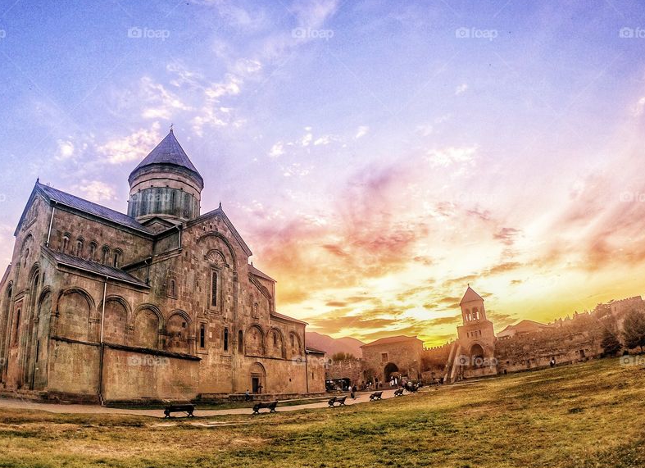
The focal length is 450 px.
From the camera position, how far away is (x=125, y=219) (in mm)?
32470

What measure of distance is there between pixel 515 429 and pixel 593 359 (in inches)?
1171

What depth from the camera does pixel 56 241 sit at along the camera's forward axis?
26144 millimetres

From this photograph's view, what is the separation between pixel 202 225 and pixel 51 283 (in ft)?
35.8

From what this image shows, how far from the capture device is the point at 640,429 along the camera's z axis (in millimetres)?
8974

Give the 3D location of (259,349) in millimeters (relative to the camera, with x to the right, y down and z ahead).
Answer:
(-4759, 8640, 33540)

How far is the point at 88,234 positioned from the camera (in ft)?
92.3

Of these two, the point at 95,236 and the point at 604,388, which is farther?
the point at 95,236

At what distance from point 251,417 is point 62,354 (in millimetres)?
9741

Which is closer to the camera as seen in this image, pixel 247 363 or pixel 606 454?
pixel 606 454

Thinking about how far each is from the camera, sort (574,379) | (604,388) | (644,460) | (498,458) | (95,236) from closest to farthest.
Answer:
1. (644,460)
2. (498,458)
3. (604,388)
4. (574,379)
5. (95,236)

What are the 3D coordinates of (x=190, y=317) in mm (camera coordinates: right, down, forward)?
(-8501, 5380, 28609)

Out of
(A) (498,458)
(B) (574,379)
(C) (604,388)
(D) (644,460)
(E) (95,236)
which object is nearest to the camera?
(D) (644,460)

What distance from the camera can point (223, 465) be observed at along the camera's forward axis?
1048 centimetres

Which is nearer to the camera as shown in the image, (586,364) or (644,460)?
(644,460)

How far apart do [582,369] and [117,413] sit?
23.1 meters

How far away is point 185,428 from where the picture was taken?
14927mm

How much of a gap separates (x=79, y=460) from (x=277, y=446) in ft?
16.7

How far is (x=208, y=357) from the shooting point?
94.7ft

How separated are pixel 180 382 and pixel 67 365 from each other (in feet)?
21.5

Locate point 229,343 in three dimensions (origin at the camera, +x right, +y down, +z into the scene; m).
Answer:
(-6.46, 7.56, 30.77)

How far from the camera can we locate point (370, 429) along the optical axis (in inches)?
557

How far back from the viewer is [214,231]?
32070mm
